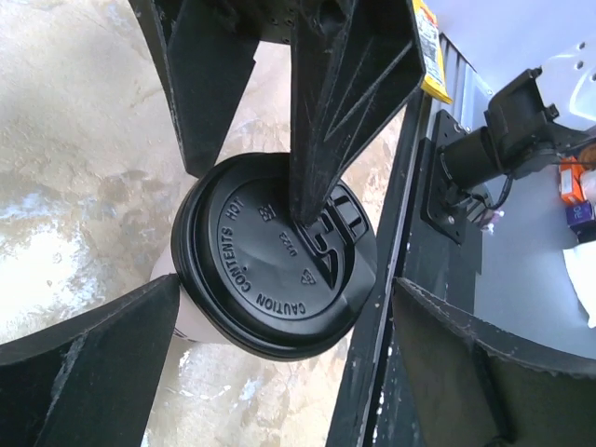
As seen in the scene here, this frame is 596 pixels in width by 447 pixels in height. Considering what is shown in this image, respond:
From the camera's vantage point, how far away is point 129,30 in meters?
0.271

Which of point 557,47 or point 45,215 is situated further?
point 557,47

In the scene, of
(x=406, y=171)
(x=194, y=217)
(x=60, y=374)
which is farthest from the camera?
(x=406, y=171)

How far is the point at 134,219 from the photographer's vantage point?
23.0 centimetres

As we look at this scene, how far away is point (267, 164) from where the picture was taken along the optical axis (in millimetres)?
152

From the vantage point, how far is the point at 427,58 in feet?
1.666

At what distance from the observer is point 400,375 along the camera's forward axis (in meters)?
0.317

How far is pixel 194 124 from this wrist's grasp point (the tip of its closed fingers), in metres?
0.086

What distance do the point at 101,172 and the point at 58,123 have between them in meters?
0.038

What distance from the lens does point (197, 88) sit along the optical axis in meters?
0.165

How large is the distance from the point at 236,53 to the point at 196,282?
118 mm

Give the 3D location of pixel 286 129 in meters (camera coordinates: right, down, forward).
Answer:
(-0.016, -0.089, 0.335)

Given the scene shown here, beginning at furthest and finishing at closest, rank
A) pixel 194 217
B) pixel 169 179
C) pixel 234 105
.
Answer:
pixel 169 179 > pixel 234 105 > pixel 194 217

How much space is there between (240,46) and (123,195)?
0.121m

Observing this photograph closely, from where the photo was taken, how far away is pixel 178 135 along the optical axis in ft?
0.545

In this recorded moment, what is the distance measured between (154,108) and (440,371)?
0.253 metres

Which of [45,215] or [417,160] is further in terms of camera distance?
[417,160]

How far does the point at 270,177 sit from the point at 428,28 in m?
0.523

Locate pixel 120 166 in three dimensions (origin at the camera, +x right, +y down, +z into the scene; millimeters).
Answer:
(-120, -39, 236)

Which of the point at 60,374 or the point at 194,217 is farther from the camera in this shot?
the point at 194,217

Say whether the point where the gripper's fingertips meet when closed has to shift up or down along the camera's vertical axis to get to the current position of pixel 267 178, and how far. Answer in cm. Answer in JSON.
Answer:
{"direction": "up", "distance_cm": 4.4}

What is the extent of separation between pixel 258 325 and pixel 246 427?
0.143 m

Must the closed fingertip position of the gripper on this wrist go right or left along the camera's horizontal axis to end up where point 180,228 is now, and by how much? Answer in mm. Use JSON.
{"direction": "left", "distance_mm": 35}

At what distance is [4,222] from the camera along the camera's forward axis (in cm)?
19.0

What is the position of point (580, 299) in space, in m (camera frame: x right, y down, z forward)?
(0.452, 0.119, 0.586)

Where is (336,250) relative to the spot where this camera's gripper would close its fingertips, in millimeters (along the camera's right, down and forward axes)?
(22, -14, 7)

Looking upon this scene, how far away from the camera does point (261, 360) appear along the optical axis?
0.250 m
